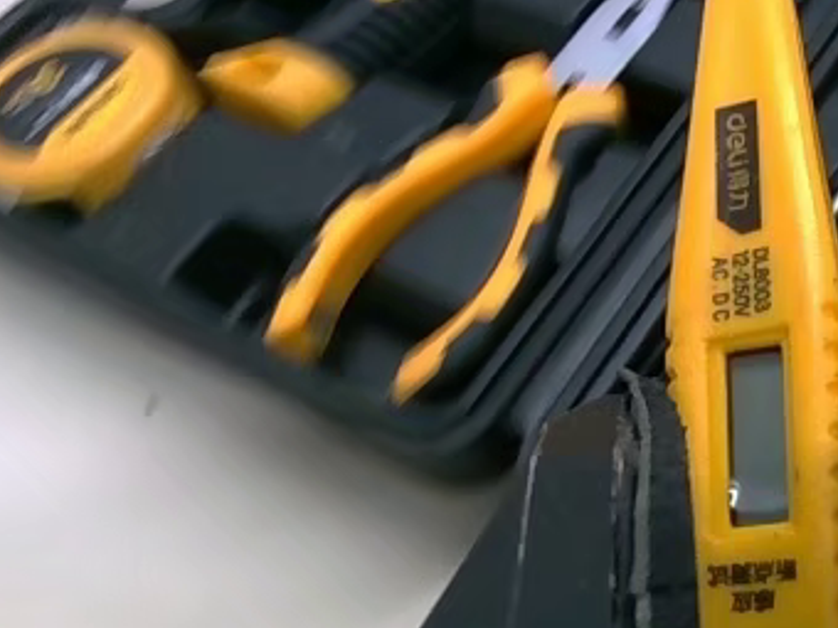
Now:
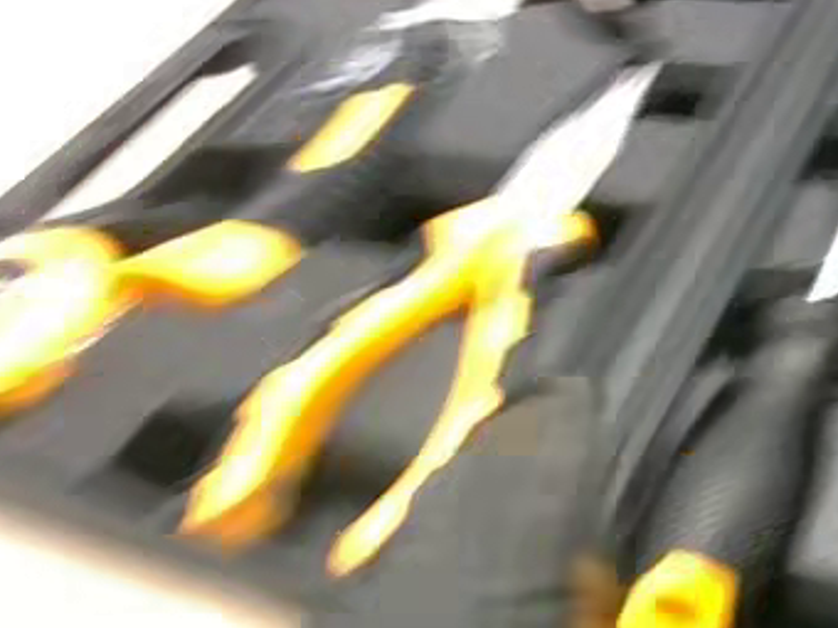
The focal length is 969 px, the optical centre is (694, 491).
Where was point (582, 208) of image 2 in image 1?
[619, 82]
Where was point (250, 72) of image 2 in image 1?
out of view
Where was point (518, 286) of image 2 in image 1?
[548, 158]
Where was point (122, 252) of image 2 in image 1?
[182, 59]
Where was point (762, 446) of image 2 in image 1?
hidden
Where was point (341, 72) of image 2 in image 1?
out of view
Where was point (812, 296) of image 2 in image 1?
hidden
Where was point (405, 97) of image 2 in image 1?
out of view
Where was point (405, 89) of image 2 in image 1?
out of view
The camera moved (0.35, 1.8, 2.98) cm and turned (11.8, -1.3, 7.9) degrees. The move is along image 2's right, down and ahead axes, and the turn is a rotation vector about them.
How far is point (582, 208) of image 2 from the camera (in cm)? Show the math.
In image 1: (619, 82)
Lens distortion: small
Without the rotation = (619, 82) rotated by (-11.8, 1.3, -7.9) degrees = (606, 313)
Disparity in y = 313 - 208 = 105 px
Pixels from centre = 313 - 491 = -178 px
Depth = (focal length * move down - pixels from centre * move ahead) / disparity = (969 * 1.8 - (-178) * 2.98) / 105 = (1744.2 - (-530.44)) / 105 = 2274.64 / 105 = 21.7 cm
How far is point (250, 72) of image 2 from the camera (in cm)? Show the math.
In image 1: out of view, so can't triangulate
Estimated depth ~ 28.2 cm
